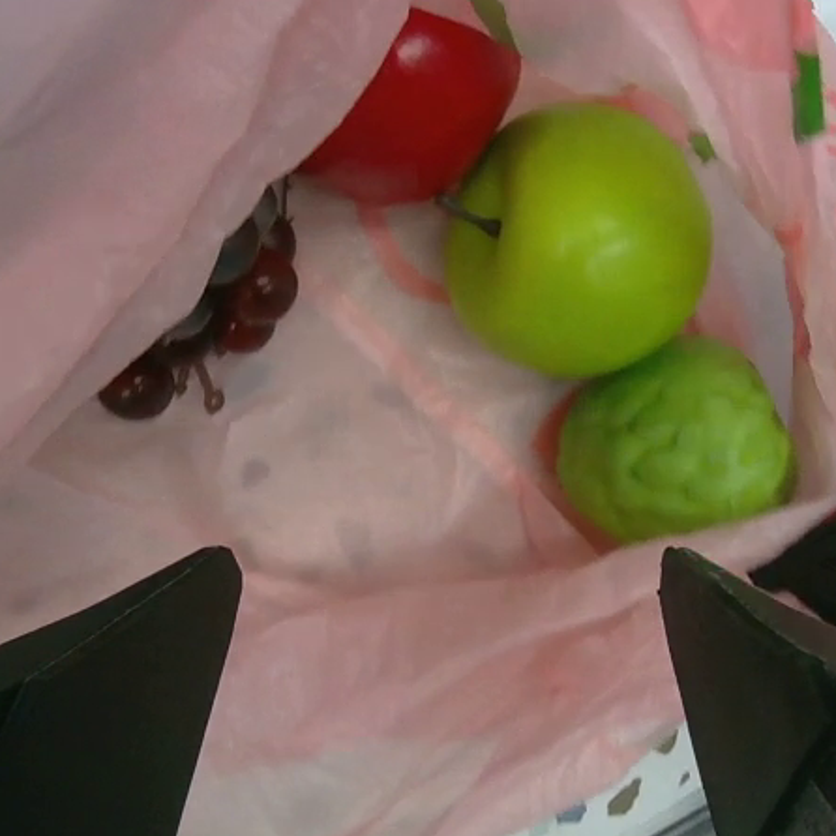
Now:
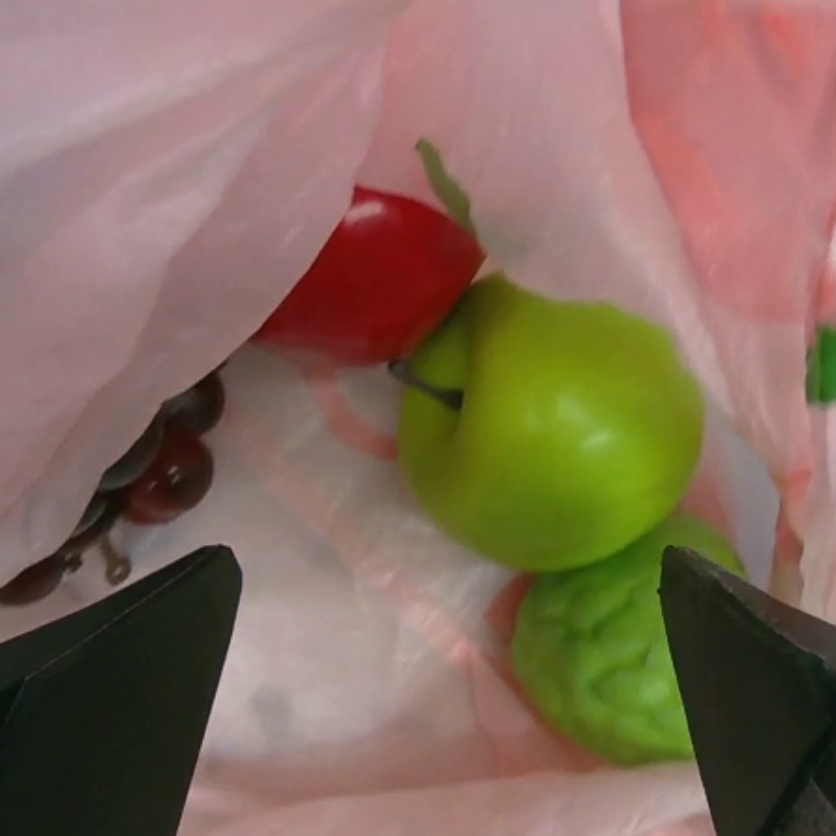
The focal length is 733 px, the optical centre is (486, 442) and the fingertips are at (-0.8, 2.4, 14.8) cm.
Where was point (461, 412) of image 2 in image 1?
[499, 239]
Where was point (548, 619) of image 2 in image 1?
[588, 426]
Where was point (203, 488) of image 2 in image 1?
[291, 309]
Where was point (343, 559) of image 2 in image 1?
[405, 390]
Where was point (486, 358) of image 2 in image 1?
[520, 183]
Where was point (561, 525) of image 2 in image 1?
[594, 333]
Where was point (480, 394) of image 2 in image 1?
[516, 219]
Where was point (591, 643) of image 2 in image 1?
[628, 435]
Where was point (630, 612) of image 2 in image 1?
[661, 404]
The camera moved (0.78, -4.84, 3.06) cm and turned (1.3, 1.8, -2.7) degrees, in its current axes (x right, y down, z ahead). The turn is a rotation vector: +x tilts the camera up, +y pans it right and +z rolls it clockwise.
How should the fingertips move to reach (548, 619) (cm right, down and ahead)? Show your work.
Same point in image 1: (588, 426)
Lens distortion: small
Without the rotation = (588, 426) rotated by (-1.3, -1.8, 2.7) degrees = (565, 447)
Shift in y = 447 - 619 = -172 px
Pixels from centre = 447 - 442 = 5 px
Depth = (focal length * move down - pixels from centre * move ahead) / shift = (733 * (-4.84) - 5 * 3.06) / (-172) = (-3547.72 - 15.3) / (-172) = -3563.02 / (-172) = 20.7 cm
Right of the camera = (x - centre x) * depth / focal length = (548 - 486) * 20.7 / 733 = 1.8 cm
Down from the camera = (y - centre y) * depth / focal length = (619 - 442) * 20.7 / 733 = 5.0 cm
From the fingertips = (right, down, depth) - fingertips = (1.8, 5.0, 20.7) - (-0.8, 2.4, 14.8) = (2.6, 2.6, 5.9) cm
Would the fingertips close on that exact spot? no
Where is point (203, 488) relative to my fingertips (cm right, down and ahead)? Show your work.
Same point in image 1: (291, 309)
Lens distortion: small
Without the rotation = (291, 309) rotated by (-1.3, -1.8, 2.7) degrees = (273, 315)
Shift in y = 315 - 488 = -173 px
Pixels from centre = 315 - 442 = -127 px
Depth = (focal length * move down - pixels from centre * move ahead) / shift = (733 * (-4.84) - (-127) * 3.06) / (-173) = (-3547.72 - (-388.62)) / (-173) = -3159.1 / (-173) = 18.3 cm
Right of the camera = (x - centre x) * depth / focal length = (203 - 486) * 18.3 / 733 = -7.1 cm
Down from the camera = (y - centre y) * depth / focal length = (488 - 442) * 18.3 / 733 = 1.1 cm
From the fingertips = (right, down, depth) - fingertips = (-7.1, 1.1, 18.3) - (-0.8, 2.4, 14.8) = (-6.3, -1.3, 3.5) cm
Would the fingertips close on that exact spot? no
